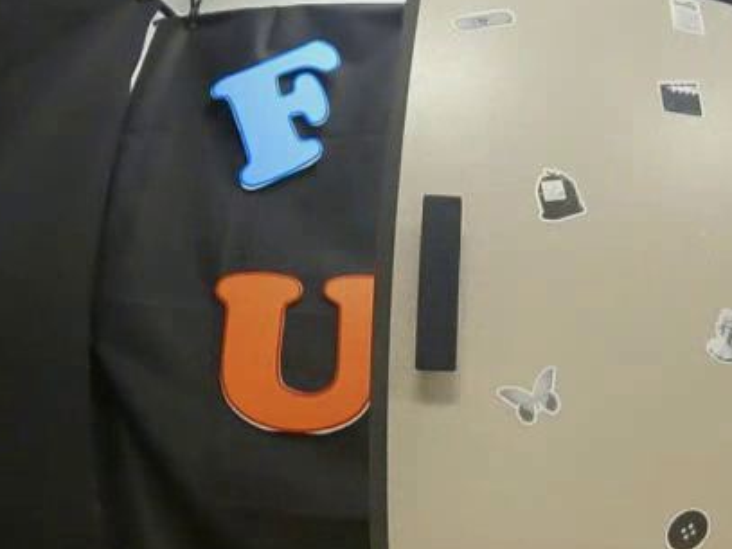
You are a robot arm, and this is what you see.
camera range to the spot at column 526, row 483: 411mm
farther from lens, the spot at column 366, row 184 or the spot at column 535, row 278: The spot at column 366, row 184
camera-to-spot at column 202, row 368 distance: 948mm
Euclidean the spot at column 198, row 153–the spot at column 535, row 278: 823mm
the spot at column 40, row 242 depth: 868mm
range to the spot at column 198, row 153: 1071mm
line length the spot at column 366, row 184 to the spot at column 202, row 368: 456mm
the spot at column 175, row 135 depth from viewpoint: 1078mm
